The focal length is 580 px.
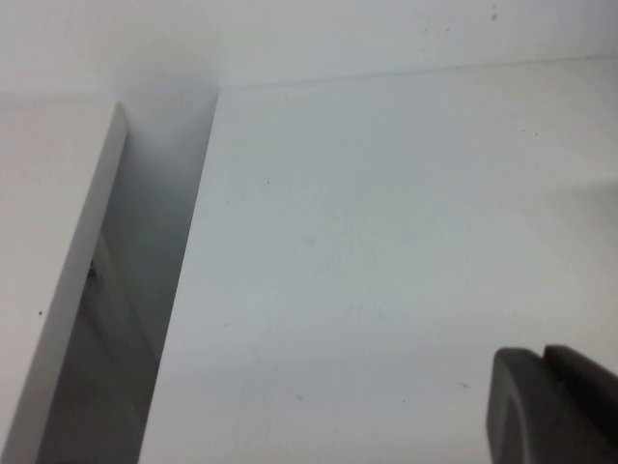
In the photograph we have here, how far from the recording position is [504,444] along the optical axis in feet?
0.337

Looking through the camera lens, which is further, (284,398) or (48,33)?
(48,33)

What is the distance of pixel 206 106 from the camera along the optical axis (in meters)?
0.602

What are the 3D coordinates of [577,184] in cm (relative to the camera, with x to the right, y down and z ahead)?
(19.9, -4.1, 42.9)

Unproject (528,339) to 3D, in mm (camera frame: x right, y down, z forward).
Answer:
(124, 56, 326)

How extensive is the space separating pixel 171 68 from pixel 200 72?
0.028m

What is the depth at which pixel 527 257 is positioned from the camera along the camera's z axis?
37.5 centimetres

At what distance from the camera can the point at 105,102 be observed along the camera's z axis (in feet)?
1.959

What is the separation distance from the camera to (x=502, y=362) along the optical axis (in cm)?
10.5

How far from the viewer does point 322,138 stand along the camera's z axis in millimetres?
508

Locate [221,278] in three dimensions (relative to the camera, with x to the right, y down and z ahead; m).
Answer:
(-0.055, 0.026, 0.383)

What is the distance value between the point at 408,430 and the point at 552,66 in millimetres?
430

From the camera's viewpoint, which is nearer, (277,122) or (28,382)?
(28,382)

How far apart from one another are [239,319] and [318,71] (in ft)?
1.043

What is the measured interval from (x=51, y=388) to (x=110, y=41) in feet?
1.109

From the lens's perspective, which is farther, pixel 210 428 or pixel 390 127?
pixel 390 127

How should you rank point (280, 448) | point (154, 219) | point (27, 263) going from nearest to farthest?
point (280, 448), point (27, 263), point (154, 219)

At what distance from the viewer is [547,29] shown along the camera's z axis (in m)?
0.562

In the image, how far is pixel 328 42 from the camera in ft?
1.846

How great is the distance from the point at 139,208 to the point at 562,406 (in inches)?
25.40

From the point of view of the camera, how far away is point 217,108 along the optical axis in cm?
56.6

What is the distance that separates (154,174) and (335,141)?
0.809 ft

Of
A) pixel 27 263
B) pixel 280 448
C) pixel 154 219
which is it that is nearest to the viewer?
pixel 280 448
